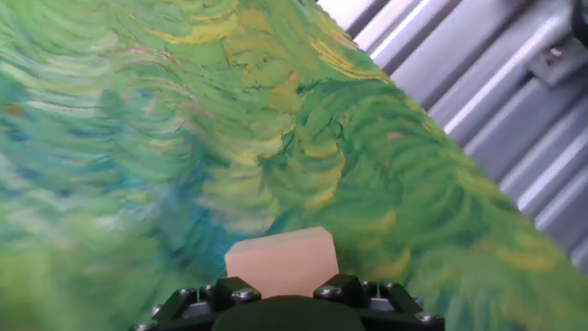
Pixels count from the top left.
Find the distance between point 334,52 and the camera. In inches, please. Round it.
Approximately 13 inches.
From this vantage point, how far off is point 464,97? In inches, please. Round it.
Approximately 13 inches.
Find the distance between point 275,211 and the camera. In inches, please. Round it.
Approximately 13 inches.
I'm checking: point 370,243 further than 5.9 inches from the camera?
Yes.
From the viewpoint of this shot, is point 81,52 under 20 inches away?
Yes.
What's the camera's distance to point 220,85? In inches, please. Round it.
Approximately 13 inches.
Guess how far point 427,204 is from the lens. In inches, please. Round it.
Approximately 13 inches.
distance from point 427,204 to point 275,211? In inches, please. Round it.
Approximately 5 inches.
